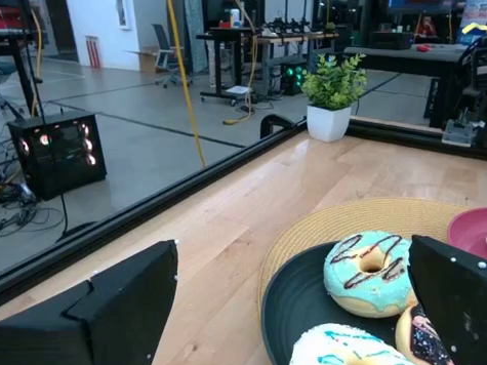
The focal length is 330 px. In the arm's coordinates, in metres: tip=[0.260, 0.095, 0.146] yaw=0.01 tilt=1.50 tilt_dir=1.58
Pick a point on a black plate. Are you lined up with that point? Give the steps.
Black plate: at (299, 307)
Where the gripper would land if lowered vertically: below the image
Error right in the image ≈ 0.027 m
Error up in the image ≈ 0.118 m
Image right, in the arm's axes = (cos(yaw), sin(yaw)) = (cos(0.01), sin(0.01)) = (1.000, 0.010)
Image up, in the arm's axes = (-sin(yaw), cos(yaw)) = (-0.010, 1.000)
Move = error right × image right + error up × image up = 0.027 × (1.000, 0.010) + 0.118 × (-0.010, 1.000) = (0.026, 0.118) m
New position = tip + move = (0.260, 0.095) + (0.026, 0.118) = (0.286, 0.213) m
Distance to move = √(0.026² + 0.118²) = 0.121 m
Lined up (within 0.02 m)? 0.121 ≥ 0.02, so no
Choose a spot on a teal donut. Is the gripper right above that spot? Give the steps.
Teal donut: at (367, 259)
Where the gripper would land if lowered vertically: below the image
Error right in the image ≈ 0.084 m
Error up in the image ≈ 0.141 m
Image right, in the arm's axes = (cos(yaw), sin(yaw)) = (cos(0.01), sin(0.01)) = (1.000, 0.010)
Image up, in the arm's axes = (-sin(yaw), cos(yaw)) = (-0.010, 1.000)
Move = error right × image right + error up × image up = 0.084 × (1.000, 0.010) + 0.141 × (-0.010, 1.000) = (0.083, 0.142) m
New position = tip + move = (0.260, 0.095) + (0.083, 0.142) = (0.343, 0.237) m
Distance to move = √(0.083² + 0.142²) = 0.164 m
Lined up (within 0.02 m)? 0.164 ≥ 0.02, so no
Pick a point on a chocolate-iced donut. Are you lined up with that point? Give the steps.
Chocolate-iced donut: at (419, 345)
Where the gripper would land if lowered vertically: below the image
Error right in the image ≈ 0.098 m
Error up in the image ≈ 0.062 m
Image right, in the arm's axes = (cos(yaw), sin(yaw)) = (cos(0.01), sin(0.01)) = (1.000, 0.010)
Image up, in the arm's axes = (-sin(yaw), cos(yaw)) = (-0.010, 1.000)
Move = error right × image right + error up × image up = 0.098 × (1.000, 0.010) + 0.062 × (-0.010, 1.000) = (0.097, 0.063) m
New position = tip + move = (0.260, 0.095) + (0.097, 0.063) = (0.357, 0.158) m
Distance to move = √(0.097² + 0.063²) = 0.116 m
Lined up (within 0.02 m)? 0.116 ≥ 0.02, so no
